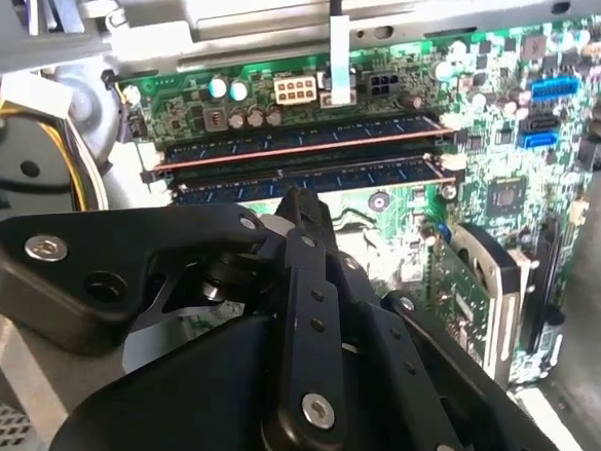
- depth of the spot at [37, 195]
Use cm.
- approximately 22.7 cm
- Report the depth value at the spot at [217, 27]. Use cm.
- approximately 19.8 cm
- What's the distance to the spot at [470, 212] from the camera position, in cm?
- approximately 23.5 cm
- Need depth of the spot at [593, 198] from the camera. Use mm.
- approximately 229 mm
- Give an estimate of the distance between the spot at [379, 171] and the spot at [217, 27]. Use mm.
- approximately 106 mm
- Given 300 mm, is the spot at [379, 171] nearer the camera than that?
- yes
